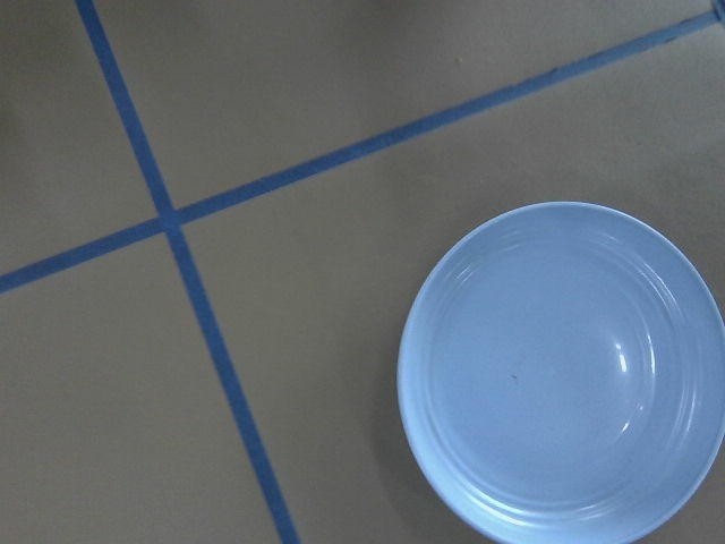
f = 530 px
Can you tell how far point (242,99) is from the camera in meters? Tell me briefly. The z-distance from the camera to point (242,99) is 0.318 m.
Can you tell how far point (483,379) is from the camera in meters? Use a full sentence. The distance from the camera to point (483,379) comes out to 0.320 m.
Say the depth of point (335,76). (Unit: meters) Use a full sentence. From where the picture was taken, point (335,76) is about 0.326 m away.
what depth is point (518,387) at
(Unit: meters) Tell me briefly. Looking through the camera, point (518,387) is about 0.322 m away.
Checking: how far is point (589,217) from point (492,507) in meters? Tell me briefly. Point (589,217) and point (492,507) are 0.184 m apart.
Say the depth of point (67,16). (Unit: meters) Tell me briefly. The distance from the camera to point (67,16) is 0.312 m.
